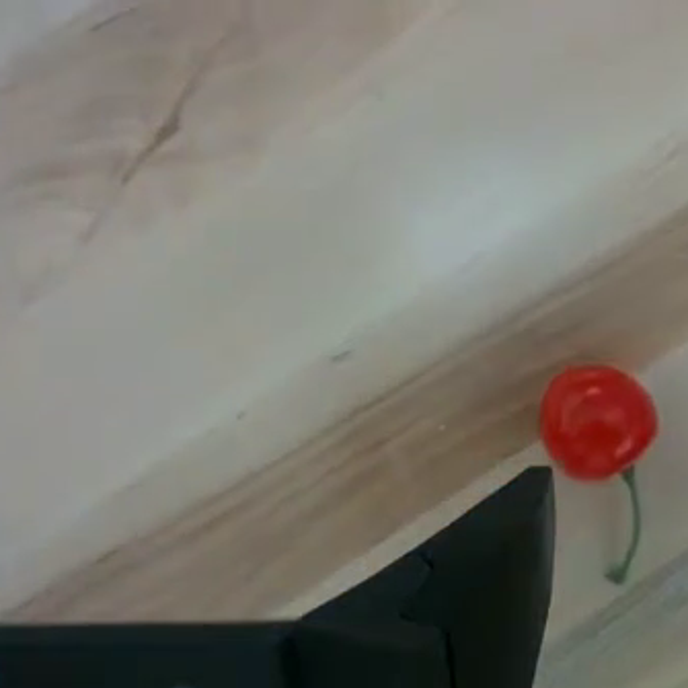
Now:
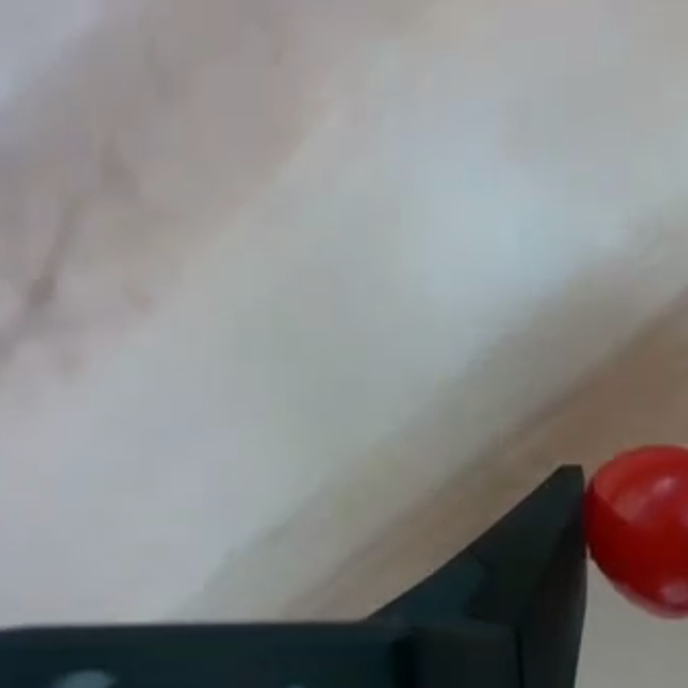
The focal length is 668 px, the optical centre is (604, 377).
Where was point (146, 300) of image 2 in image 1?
[253, 146]
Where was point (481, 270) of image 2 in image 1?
[529, 158]
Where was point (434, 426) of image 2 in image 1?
[475, 281]
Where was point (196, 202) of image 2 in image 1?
[304, 71]
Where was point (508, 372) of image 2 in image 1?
[541, 245]
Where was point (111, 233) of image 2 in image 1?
[232, 87]
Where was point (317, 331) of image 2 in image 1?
[389, 190]
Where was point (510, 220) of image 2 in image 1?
[557, 121]
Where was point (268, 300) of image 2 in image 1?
[352, 160]
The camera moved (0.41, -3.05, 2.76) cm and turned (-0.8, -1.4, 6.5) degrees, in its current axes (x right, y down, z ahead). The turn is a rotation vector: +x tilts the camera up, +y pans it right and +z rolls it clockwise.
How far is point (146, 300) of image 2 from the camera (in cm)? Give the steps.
Same point in image 1: (253, 146)
Lens distortion: small
With the camera's turn undone = (253, 146) rotated by (0.8, 1.4, -6.5) degrees = (248, 179)
Parallax in y = 179 − 300 = -121 px
Pixels from centre = 179 − 377 = -198 px
Depth = (focal length × move down − pixels from centre × move ahead) / parallax = (668 × (-3.05) − (-198) × 2.76) / (-121) = (-2037.4 − (-546.48)) / (-121) = -1490.92 / (-121) = 12.3 cm
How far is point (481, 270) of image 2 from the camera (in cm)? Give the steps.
Same point in image 1: (529, 158)
Lens distortion: small
With the camera's turn undone = (529, 158) rotated by (0.8, 1.4, -6.5) degrees = (520, 157)
Parallax in y = 157 − 270 = -113 px
Pixels from centre = 157 − 377 = -220 px
Depth = (focal length × move down − pixels from centre × move ahead) / parallax = (668 × (-3.05) − (-220) × 2.76) / (-113) = (-2037.4 − (-607.2)) / (-113) = -1430.2 / (-113) = 12.7 cm
